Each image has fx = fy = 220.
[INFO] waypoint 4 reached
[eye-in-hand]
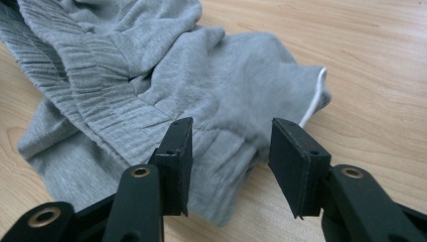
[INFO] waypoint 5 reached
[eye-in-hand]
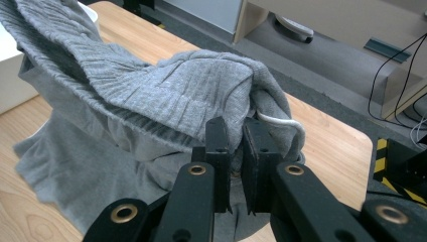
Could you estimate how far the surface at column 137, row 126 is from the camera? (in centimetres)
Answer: About 14.1 cm.
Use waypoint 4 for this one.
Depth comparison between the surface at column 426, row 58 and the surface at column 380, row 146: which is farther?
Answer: The surface at column 426, row 58 sits farther back.
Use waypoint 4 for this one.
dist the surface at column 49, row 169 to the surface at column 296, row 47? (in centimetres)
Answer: Approximately 24.1 cm.
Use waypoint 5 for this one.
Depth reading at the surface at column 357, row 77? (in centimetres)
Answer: 163.9 cm, roughly.
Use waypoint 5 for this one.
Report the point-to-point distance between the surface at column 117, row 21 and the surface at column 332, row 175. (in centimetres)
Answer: That's roughly 62.5 cm.
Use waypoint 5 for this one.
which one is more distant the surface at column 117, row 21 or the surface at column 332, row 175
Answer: The surface at column 117, row 21 is more distant.
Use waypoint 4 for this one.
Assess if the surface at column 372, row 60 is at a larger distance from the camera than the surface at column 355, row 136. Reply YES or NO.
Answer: YES
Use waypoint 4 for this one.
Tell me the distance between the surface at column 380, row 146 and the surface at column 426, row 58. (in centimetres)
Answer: roughly 11.8 cm
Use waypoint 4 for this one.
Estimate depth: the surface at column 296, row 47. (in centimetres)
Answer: The surface at column 296, row 47 sits about 22.7 cm away.
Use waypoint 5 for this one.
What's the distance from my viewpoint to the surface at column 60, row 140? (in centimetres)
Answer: Roughly 32.0 cm.
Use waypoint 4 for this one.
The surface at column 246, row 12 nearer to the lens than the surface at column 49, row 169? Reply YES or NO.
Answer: NO
